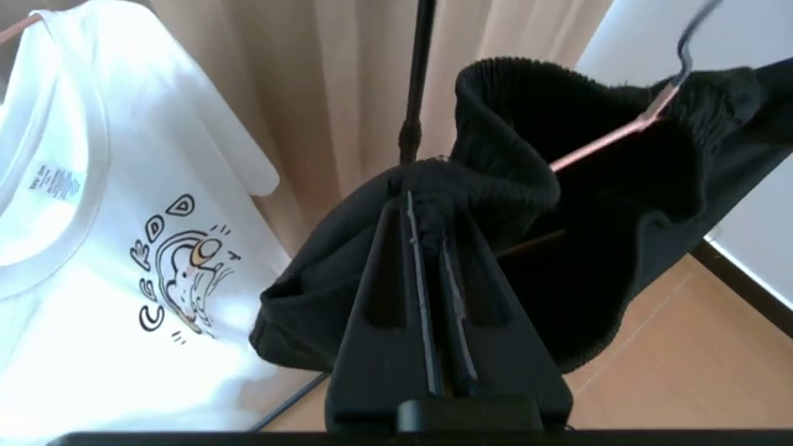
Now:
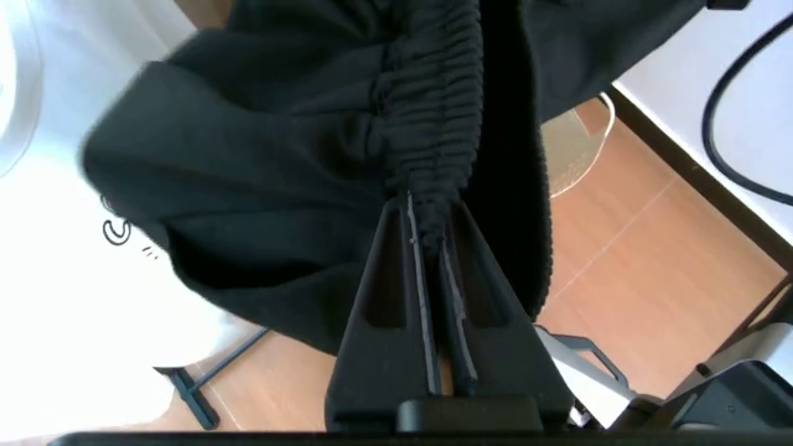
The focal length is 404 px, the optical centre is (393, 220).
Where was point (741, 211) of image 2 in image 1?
[771, 304]
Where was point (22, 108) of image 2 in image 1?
[89, 207]
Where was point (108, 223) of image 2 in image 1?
[144, 309]
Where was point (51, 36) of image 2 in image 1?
[123, 140]
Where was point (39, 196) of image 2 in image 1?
[87, 288]
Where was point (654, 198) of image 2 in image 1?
[677, 287]
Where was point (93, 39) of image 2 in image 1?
[157, 140]
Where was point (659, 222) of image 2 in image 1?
[684, 312]
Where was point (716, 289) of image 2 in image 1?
[755, 388]
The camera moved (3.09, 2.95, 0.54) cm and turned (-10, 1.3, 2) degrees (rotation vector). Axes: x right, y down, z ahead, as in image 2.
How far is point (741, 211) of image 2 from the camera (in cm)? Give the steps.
Same point in image 1: (771, 304)
Lens distortion: small
With the camera's turn undone = (771, 304) rotated by (10, -1.3, -2) degrees = (749, 219)
Disparity in x = 749 - 741 = 8 px, too small to triangulate
Depth by eye ≈ 133.2 cm
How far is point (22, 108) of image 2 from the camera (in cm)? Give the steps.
Same point in image 1: (89, 207)
Lens distortion: small
With the camera's turn undone = (89, 207) rotated by (10, -1.3, -2) degrees = (67, 146)
Disparity in x = 67 - 22 = 45 px
Pixels from centre = 67 - 393 = -326 px
Depth = (focal length * move right - pixels from centre * move ahead) / disparity = (404 * 3.09 - (-326) * 0.54) / 45 = (1248.36 - (-176.04)) / 45 = 1424.4 / 45 = 31.7 cm
